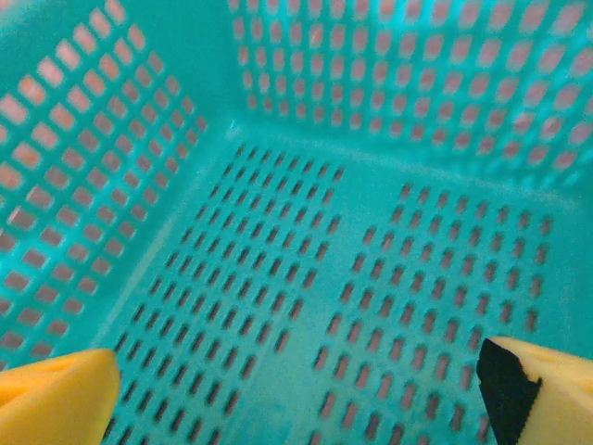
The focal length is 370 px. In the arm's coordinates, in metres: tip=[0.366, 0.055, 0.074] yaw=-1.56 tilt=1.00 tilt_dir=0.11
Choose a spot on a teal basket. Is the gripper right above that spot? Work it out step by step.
Teal basket: at (306, 279)
Spot straight below the gripper: (324, 392)
Gap right in the picture ~ -0.007 m
Gap up in the picture ~ 0.054 m
Picture right, in the arm's axes = (cos(yaw), sin(yaw)) = (cos(-1.56), sin(-1.56)) = (0.011, -1.000)
Picture up, in the arm's axes = (-sin(yaw), cos(yaw)) = (1.000, 0.011)
Move = gap right * picture right + gap up * picture up = -0.007 * (0.011, -1.000) + 0.054 * (1.000, 0.011) = (0.054, 0.008) m
Goal = tip + move = (0.366, 0.055) + (0.054, 0.008) = (0.420, 0.063) m
Distance to move = sqrt(0.054**2 + 0.008**2) = 0.055 m
Lined up (within 0.02 m)? 0.055 >= 0.02, so no
